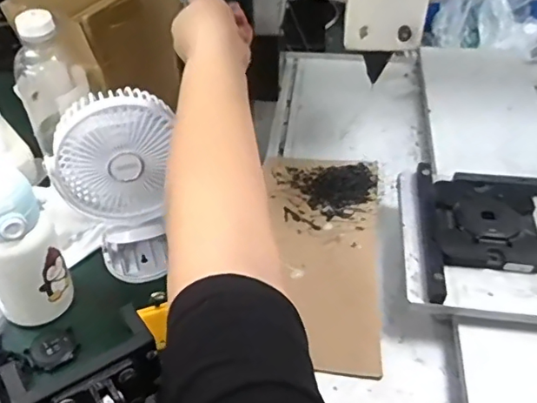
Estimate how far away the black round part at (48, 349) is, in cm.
58.6
